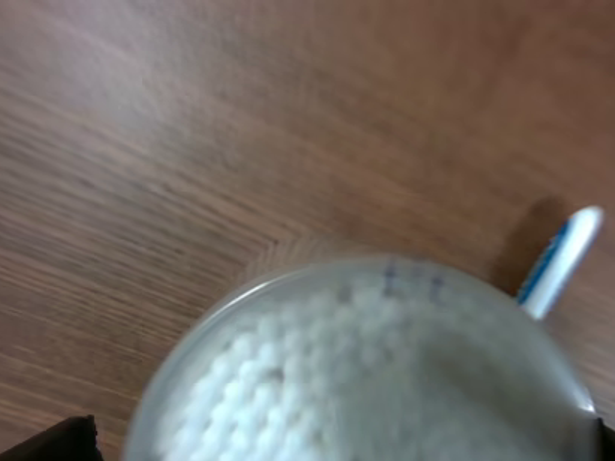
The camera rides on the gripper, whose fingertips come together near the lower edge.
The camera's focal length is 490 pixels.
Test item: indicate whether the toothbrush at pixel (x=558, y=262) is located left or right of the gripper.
right
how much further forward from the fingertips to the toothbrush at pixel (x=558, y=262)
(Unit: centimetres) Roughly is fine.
7 centimetres
